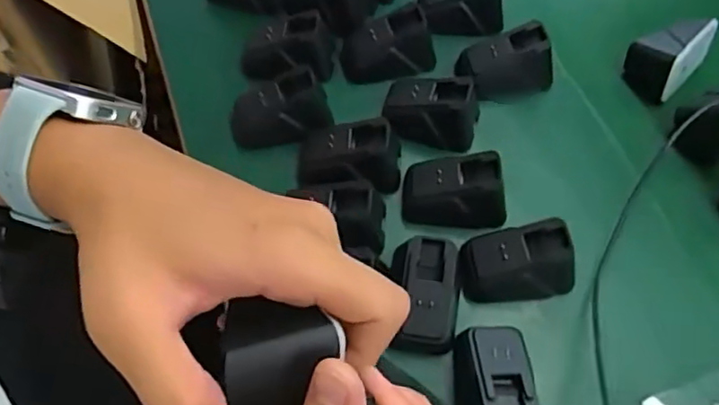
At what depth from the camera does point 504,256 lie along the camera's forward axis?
379 mm

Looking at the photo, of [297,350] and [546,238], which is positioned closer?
[297,350]

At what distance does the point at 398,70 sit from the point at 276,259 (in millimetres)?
290

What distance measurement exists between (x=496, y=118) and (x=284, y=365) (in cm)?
29.8

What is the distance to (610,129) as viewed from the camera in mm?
452

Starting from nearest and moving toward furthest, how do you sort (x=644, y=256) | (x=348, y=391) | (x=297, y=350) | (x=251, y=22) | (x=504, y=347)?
(x=348, y=391) → (x=297, y=350) → (x=504, y=347) → (x=644, y=256) → (x=251, y=22)

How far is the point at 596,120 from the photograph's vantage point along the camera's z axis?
0.46 metres

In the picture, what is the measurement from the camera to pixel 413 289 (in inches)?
14.44

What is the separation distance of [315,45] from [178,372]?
303 mm

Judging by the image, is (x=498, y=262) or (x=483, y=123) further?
(x=483, y=123)

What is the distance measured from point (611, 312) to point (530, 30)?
0.21 metres

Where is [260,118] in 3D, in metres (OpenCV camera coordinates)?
(-0.069, -0.059, 0.432)

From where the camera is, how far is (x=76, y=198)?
23.2 cm

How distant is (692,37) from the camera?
17.72 inches

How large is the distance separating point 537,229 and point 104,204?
0.25 meters

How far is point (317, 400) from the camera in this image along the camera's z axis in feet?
0.66

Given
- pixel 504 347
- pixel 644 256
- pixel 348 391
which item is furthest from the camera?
pixel 644 256

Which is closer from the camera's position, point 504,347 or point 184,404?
point 184,404

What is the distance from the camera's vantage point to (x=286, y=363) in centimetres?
21.7

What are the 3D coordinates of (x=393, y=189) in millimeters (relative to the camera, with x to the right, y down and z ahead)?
(24, -9, 434)

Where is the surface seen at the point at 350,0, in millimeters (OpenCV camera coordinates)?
(-7, -156, 476)

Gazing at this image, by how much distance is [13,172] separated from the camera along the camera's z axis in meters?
0.25

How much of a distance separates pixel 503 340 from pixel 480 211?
0.09 metres
